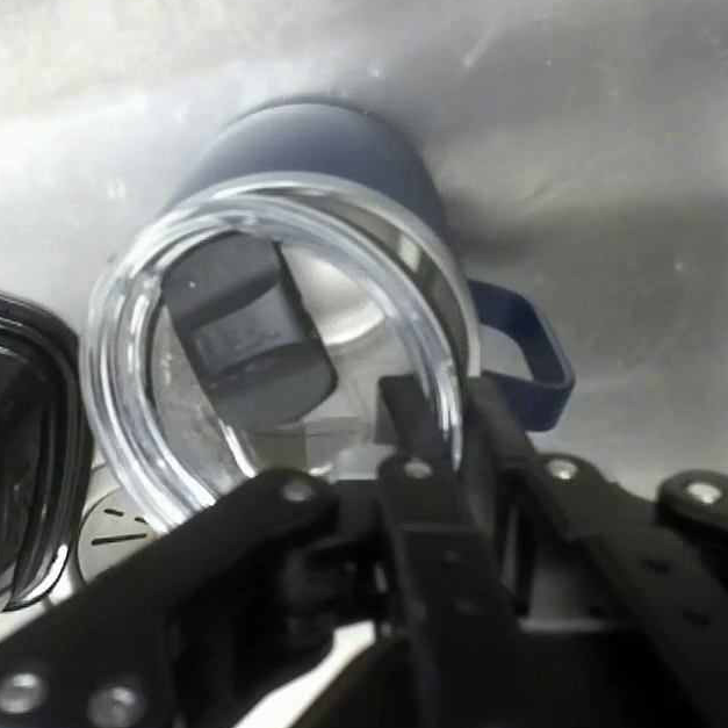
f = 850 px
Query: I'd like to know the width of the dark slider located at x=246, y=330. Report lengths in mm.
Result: About 30 mm across.
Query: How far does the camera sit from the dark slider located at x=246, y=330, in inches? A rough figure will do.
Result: Close to 8 in.
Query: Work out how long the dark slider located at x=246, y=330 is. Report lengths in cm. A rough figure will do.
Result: It measures roughly 5 cm.
